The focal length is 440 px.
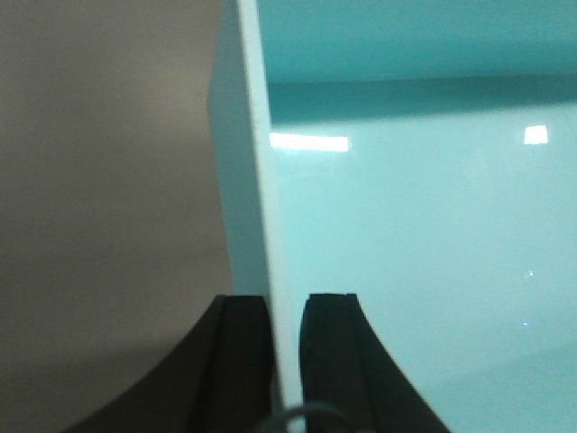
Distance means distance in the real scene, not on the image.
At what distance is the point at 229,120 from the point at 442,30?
4.70 inches

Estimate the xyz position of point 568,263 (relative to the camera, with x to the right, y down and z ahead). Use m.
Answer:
(0.162, 0.038, 0.248)

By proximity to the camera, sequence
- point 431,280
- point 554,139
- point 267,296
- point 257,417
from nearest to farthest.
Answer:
point 257,417 → point 267,296 → point 431,280 → point 554,139

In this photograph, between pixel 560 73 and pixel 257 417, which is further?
pixel 560 73

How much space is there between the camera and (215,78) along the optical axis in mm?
183

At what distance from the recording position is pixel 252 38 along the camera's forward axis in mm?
110

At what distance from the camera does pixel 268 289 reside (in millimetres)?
104

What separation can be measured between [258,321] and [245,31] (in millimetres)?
69

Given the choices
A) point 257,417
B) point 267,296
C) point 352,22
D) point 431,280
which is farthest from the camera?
point 431,280

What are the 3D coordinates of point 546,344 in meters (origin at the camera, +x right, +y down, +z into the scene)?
(0.144, 0.079, 0.238)

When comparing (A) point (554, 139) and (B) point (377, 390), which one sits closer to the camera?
(B) point (377, 390)

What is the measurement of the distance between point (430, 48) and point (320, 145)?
0.239 feet

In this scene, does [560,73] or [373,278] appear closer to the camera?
[373,278]

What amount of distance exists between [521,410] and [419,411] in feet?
0.642

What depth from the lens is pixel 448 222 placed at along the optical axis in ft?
0.745

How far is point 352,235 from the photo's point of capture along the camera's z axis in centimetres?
21.4

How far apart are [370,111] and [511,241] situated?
104 millimetres

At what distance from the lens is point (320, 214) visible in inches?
8.38

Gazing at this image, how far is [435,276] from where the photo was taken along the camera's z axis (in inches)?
8.73

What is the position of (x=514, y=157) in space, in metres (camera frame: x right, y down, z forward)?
(0.133, -0.021, 0.249)

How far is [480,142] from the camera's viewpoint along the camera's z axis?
24.3cm

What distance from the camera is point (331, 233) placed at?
0.212 m

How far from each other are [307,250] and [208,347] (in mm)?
128
